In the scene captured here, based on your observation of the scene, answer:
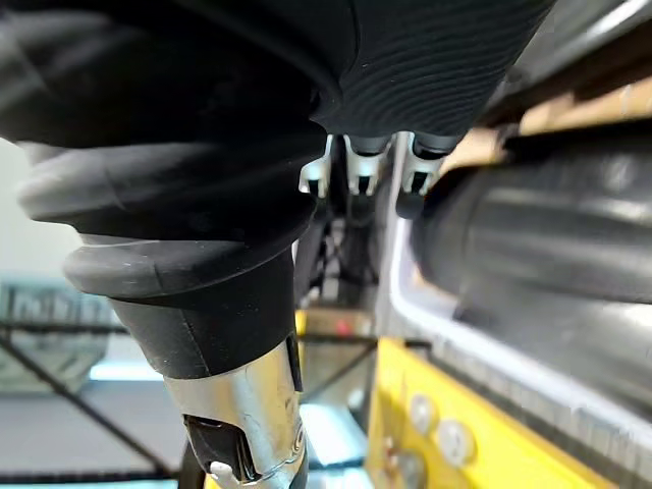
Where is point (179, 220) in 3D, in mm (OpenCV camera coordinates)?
(-27, -7, 60)

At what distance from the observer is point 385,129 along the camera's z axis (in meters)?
0.095

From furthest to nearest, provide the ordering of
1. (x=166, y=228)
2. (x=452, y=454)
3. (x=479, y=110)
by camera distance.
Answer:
(x=452, y=454) → (x=479, y=110) → (x=166, y=228)

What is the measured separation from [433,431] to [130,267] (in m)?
0.822

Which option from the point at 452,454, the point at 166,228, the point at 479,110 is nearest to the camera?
the point at 166,228

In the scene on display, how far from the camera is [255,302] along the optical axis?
0.252ft

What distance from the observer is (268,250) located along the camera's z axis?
6.9cm

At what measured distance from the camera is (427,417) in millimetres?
711

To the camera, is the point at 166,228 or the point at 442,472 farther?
the point at 442,472

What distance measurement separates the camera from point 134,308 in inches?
2.70

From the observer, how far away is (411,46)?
6.1 centimetres

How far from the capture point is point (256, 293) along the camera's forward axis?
76 mm

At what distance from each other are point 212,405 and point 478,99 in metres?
0.108

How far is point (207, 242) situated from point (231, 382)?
0.135ft

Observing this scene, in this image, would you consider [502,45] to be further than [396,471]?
No

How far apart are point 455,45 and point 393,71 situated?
0.043ft

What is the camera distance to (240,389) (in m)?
0.084

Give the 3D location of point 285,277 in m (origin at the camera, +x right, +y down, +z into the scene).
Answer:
(-0.009, 0.006, 0.085)

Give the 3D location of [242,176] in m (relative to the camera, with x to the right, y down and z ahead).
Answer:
(-0.014, -0.015, 0.059)

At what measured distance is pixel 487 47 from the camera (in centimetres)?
6.4

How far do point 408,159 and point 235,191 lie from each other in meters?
0.091
